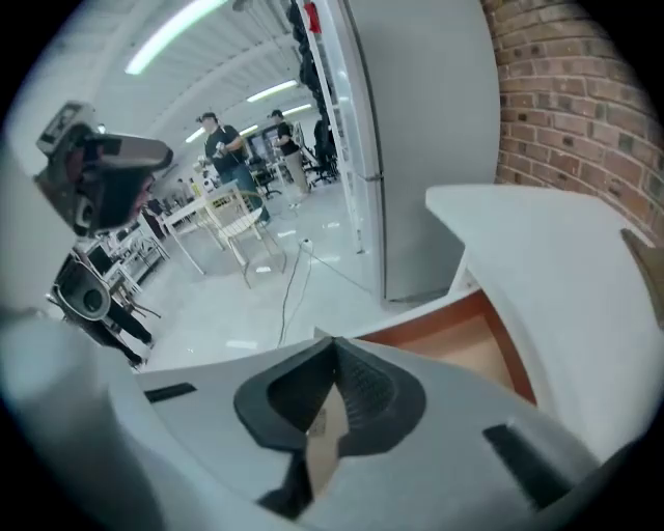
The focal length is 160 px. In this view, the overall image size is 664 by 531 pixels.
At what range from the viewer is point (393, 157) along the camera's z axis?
1.313 feet

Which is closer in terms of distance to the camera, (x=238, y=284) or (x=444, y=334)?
(x=444, y=334)

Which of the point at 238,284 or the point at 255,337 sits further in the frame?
the point at 238,284

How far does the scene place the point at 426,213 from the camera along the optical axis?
51.4 cm

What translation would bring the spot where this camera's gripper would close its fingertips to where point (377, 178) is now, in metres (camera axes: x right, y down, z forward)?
(0.140, -0.310, 0.338)

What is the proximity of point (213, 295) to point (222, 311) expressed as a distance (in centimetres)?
32.7

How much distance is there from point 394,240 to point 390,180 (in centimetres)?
23.0

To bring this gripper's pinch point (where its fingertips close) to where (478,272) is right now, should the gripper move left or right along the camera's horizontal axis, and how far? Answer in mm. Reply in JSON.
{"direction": "right", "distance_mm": 177}

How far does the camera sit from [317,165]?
10.617 feet

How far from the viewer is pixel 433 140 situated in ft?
1.17

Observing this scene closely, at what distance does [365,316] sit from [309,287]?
45.9cm

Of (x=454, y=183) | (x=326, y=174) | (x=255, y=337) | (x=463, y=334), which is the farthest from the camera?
(x=326, y=174)

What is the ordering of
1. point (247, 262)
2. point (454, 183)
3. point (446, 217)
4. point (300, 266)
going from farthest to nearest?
point (247, 262), point (300, 266), point (454, 183), point (446, 217)

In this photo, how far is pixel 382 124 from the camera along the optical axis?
343 mm

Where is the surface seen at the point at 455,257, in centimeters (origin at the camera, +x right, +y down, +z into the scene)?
(59.3, -1.8, 65.0)

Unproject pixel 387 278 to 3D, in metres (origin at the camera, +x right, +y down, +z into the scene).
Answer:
(0.256, 0.082, 0.727)

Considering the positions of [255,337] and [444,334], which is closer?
[444,334]

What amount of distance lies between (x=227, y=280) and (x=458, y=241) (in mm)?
1871

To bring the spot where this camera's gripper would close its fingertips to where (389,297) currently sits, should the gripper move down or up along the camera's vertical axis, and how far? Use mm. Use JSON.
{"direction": "down", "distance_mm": 144}

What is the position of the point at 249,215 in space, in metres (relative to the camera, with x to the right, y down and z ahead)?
(-0.728, -0.398, 1.218)

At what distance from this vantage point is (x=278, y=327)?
0.92 m

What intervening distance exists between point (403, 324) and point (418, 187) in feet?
1.48

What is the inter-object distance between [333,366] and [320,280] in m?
1.04

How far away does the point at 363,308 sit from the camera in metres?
0.88

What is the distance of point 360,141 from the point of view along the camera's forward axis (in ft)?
1.23

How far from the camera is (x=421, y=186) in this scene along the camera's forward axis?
1.484 ft

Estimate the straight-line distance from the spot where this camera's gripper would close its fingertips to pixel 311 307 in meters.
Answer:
0.91
